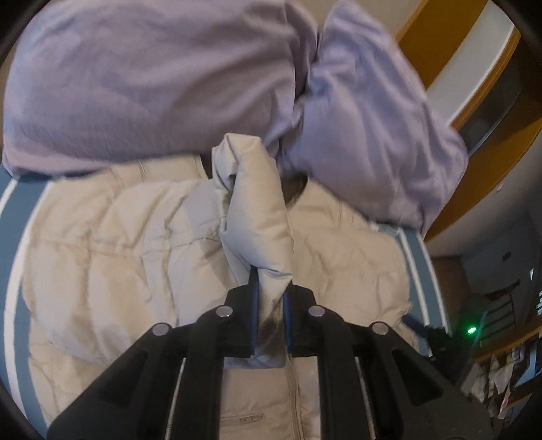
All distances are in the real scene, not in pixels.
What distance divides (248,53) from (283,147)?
17.8 cm

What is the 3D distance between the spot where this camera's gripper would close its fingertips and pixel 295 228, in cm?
20.0

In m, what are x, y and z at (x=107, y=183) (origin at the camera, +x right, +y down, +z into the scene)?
(-0.221, -0.051, 0.218)

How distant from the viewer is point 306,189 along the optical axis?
0.370 meters

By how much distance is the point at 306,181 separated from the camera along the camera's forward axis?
0.378 meters

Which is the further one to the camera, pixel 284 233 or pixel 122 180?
pixel 122 180

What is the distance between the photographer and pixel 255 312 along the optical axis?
0.080 m

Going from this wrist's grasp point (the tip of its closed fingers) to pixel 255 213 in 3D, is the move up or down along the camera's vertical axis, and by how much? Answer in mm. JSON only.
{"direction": "up", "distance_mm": 38}

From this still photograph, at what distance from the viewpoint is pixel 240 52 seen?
0.207 meters

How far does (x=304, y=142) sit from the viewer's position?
0.333 meters

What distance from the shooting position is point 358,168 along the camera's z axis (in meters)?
0.340

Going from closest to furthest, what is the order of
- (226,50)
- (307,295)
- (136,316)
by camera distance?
(307,295) → (136,316) → (226,50)

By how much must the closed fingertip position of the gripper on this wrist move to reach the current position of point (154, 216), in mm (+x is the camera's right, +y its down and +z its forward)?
(-126, -39, 73)

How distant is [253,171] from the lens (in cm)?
11.8

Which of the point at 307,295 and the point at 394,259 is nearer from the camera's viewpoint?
the point at 307,295

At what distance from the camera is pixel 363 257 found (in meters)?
0.296

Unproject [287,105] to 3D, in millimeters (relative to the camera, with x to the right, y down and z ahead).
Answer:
(27, -182, 293)

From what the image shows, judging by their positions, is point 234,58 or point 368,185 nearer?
point 234,58

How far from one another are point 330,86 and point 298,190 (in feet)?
0.627

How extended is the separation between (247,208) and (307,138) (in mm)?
264

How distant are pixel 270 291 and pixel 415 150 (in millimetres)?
407

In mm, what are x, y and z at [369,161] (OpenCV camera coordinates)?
(179, -106, 335)

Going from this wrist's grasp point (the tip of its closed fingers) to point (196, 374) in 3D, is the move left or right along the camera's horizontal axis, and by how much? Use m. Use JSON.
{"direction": "left", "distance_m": 0.021}

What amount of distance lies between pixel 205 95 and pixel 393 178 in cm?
37.0

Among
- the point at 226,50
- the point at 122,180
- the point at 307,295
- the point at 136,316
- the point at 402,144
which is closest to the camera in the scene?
the point at 307,295

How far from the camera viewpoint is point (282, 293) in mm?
99

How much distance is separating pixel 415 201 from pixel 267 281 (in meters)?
0.532
